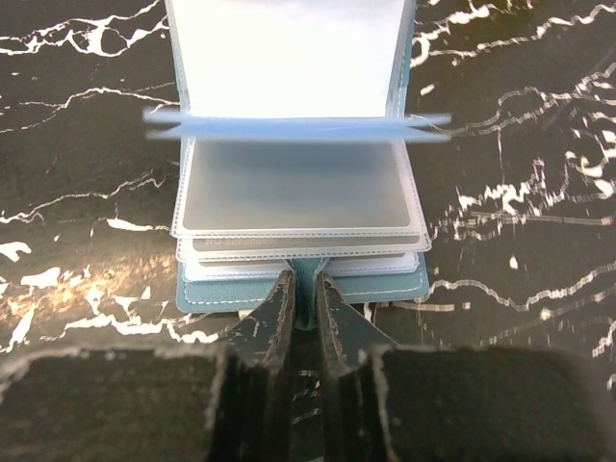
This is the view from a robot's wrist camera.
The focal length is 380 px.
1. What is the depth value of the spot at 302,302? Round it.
6 in
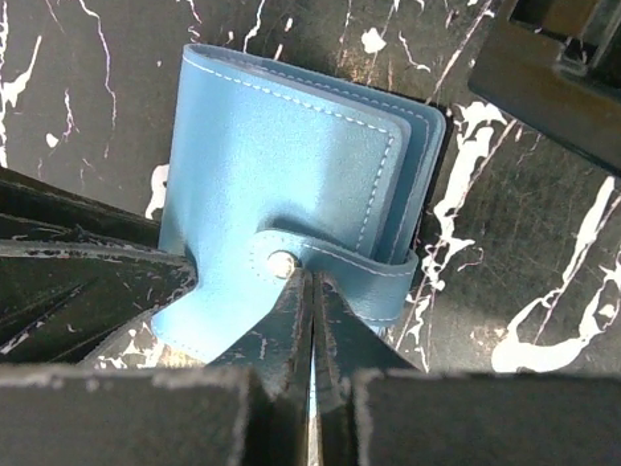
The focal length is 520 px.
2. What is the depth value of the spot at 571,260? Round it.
5 in
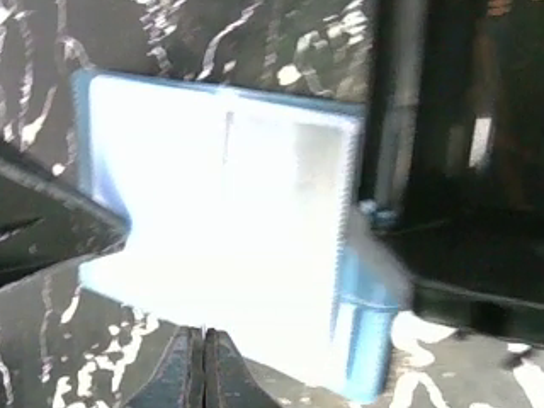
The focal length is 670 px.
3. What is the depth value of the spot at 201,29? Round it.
10 in
